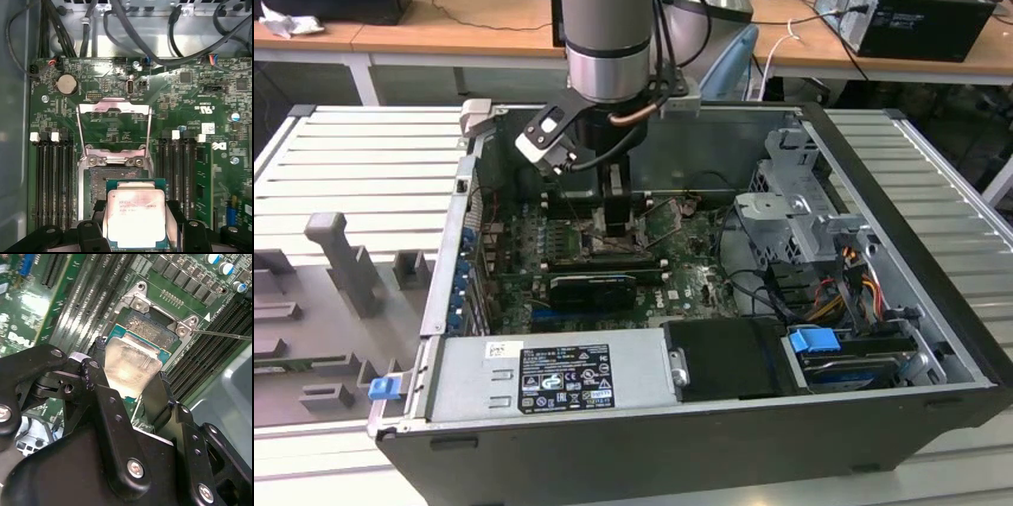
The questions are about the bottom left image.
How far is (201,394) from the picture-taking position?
0.234 meters

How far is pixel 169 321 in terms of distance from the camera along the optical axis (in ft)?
0.613

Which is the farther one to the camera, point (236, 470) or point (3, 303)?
point (3, 303)

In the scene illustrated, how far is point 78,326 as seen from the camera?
186 millimetres

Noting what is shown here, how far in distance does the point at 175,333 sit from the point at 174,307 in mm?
23

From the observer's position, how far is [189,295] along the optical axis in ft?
0.578

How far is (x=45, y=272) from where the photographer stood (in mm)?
158

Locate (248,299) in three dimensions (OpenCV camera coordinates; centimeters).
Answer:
(9.5, -6.3, 16.6)

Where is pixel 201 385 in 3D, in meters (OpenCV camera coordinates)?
(0.081, 0.006, 0.229)

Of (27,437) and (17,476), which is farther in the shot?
(27,437)

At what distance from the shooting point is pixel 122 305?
0.178m

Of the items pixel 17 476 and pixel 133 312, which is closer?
pixel 17 476

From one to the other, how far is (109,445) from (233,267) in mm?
166

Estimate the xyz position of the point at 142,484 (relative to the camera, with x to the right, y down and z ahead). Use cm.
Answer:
(0.5, 3.0, 6.0)

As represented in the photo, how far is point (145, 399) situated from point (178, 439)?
0.193 ft

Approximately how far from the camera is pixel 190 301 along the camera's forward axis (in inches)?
7.05

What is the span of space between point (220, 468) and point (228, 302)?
0.141 meters

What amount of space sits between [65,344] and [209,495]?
16.7cm

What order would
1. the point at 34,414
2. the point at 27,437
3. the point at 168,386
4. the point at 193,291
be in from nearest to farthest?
the point at 168,386
the point at 193,291
the point at 34,414
the point at 27,437

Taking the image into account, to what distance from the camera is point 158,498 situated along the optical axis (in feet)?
0.213

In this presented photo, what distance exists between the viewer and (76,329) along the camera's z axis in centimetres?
18.7

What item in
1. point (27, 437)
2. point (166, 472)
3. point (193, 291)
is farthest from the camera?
point (27, 437)

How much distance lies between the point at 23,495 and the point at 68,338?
0.530ft
